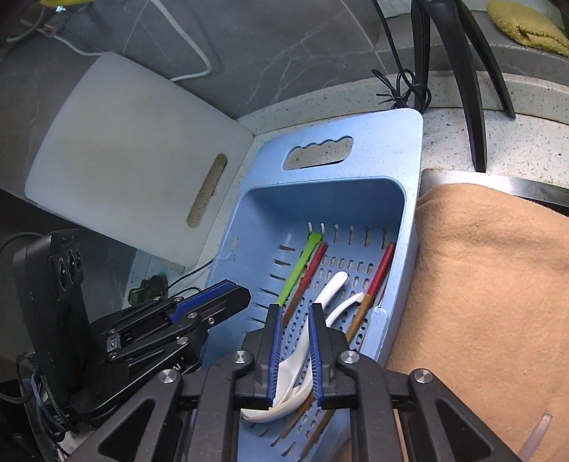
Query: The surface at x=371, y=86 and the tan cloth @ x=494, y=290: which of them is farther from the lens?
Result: The surface at x=371, y=86.
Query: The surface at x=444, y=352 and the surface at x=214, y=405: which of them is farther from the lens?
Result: The surface at x=444, y=352.
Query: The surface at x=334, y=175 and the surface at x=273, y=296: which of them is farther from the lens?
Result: The surface at x=273, y=296.
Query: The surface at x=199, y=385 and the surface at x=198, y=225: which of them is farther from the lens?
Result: The surface at x=198, y=225.
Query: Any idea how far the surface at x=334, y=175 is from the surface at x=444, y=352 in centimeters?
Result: Approximately 14.3 cm.
